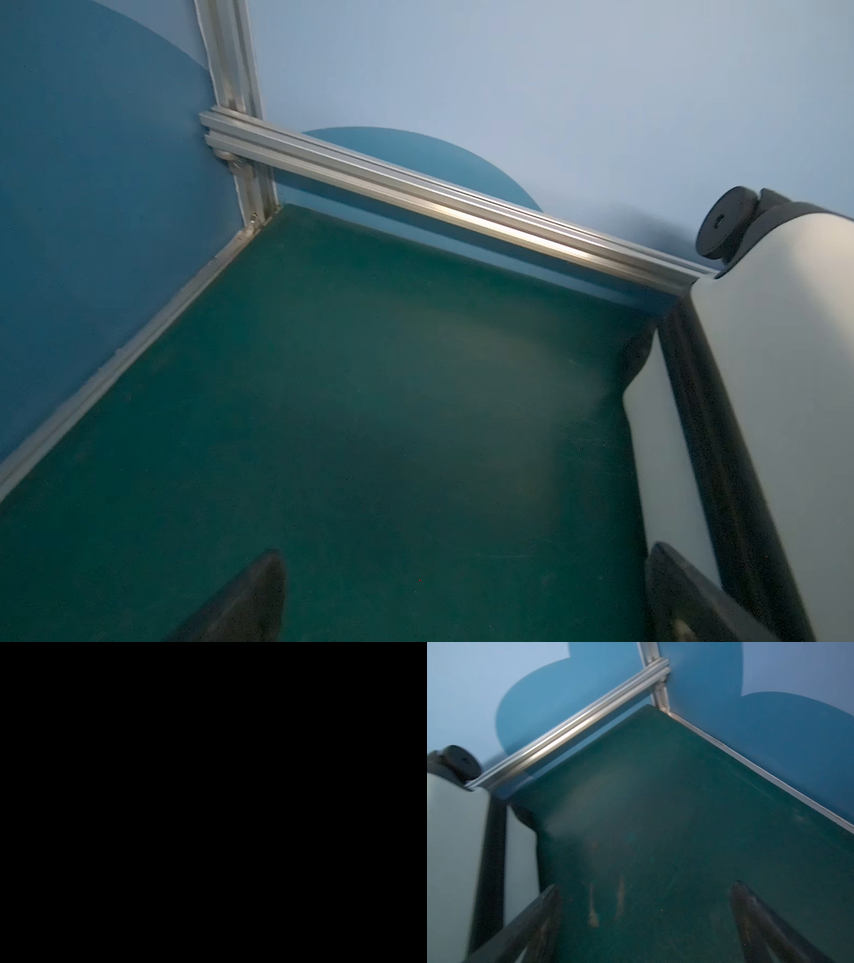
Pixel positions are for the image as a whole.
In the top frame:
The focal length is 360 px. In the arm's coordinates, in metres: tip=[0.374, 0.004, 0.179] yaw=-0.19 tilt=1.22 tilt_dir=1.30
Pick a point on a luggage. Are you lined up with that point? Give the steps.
Luggage: at (819, 389)
Spot straight below the gripper: (402, 632)
Offset right in the image ~ 0.182 m
Offset up in the image ~ 0.077 m
Image right, in the arm's axes = (cos(yaw), sin(yaw)) = (cos(-0.19), sin(-0.19)) = (0.982, -0.189)
Image up, in the arm's axes = (-sin(yaw), cos(yaw)) = (0.189, 0.982)
Move = offset right * image right + offset up * image up = 0.182 * (0.982, -0.189) + 0.077 * (0.189, 0.982) = (0.193, 0.041) m
Target = tip + move = (0.374, 0.004) + (0.193, 0.041) = (0.567, 0.045) m
Distance to move = sqrt(0.193**2 + 0.041**2) = 0.197 m
Lined up (within 0.02 m)? 0.197 >= 0.02, so no
